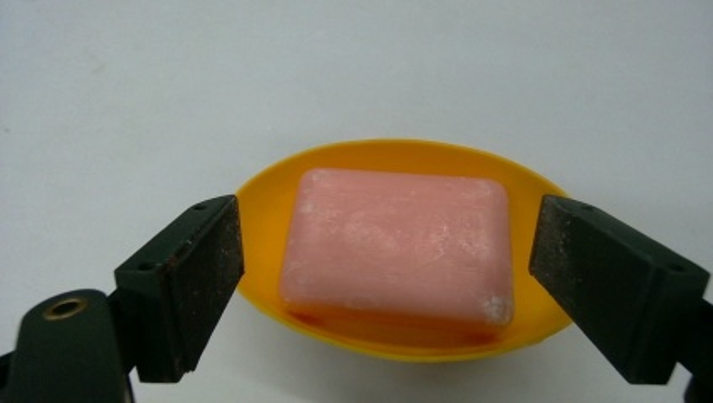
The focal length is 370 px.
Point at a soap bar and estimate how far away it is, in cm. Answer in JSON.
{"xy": [397, 254], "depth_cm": 11.9}
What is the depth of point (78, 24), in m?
0.28
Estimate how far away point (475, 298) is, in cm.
11.2
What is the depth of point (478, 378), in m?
0.15
